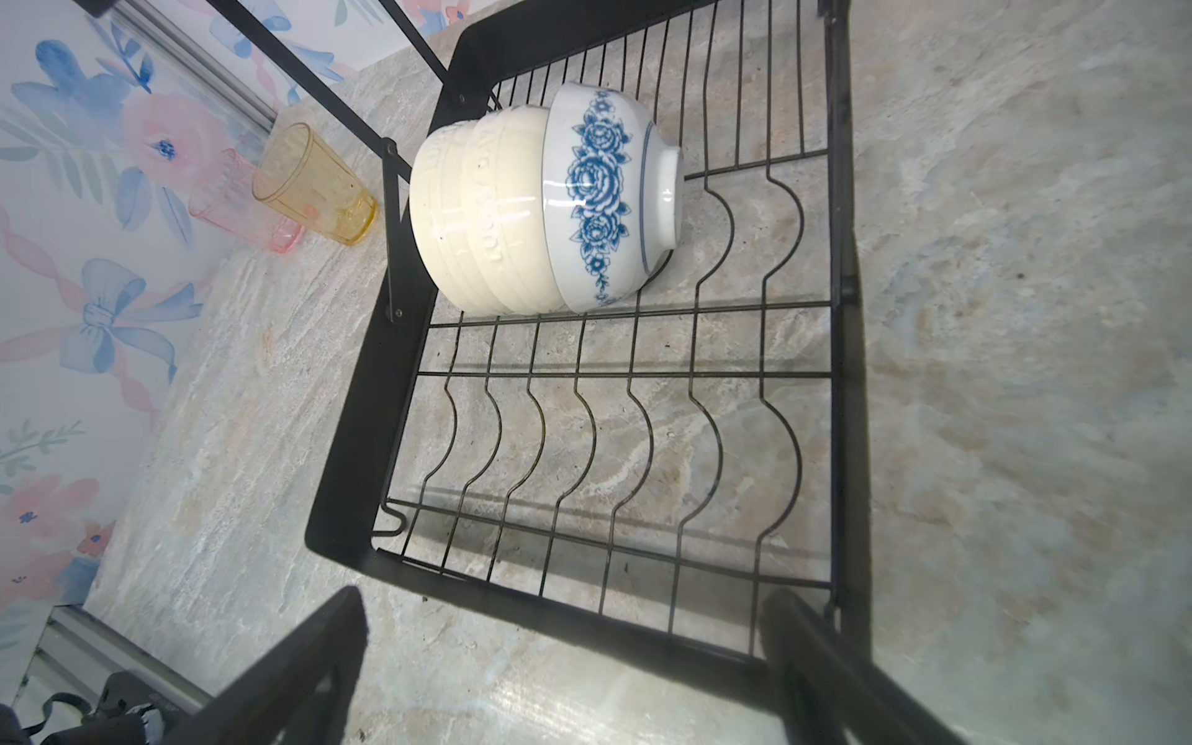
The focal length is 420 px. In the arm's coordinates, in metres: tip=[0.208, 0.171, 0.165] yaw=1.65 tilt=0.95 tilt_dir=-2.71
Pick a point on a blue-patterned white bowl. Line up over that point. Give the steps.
Blue-patterned white bowl: pixel (610, 166)
Spot straight below the gripper: (684, 580)
Gap right in the image ≈ 0.006 m (as if seen from straight overhead; perspective puts the point's pixel left of the landing spot)
Gap up in the image ≈ 0.166 m
Image right, in the arm's axes = (cos(yaw), sin(yaw)) = (cos(1.65), sin(1.65)) = (-0.079, 0.997)
Image up, in the arm's axes = (-sin(yaw), cos(yaw)) = (-0.997, -0.079)
Move = gap right * image right + gap up * image up = 0.006 * (-0.079, 0.997) + 0.166 * (-0.997, -0.079) = (-0.166, -0.007) m
Target = tip + move = (0.208, 0.171) + (-0.166, -0.007) = (0.042, 0.164) m
Distance to move = sqrt((-0.166)^2 + (-0.007)^2) = 0.166 m
Lined up already (within 0.02 m)? 0.166 >= 0.02, so no
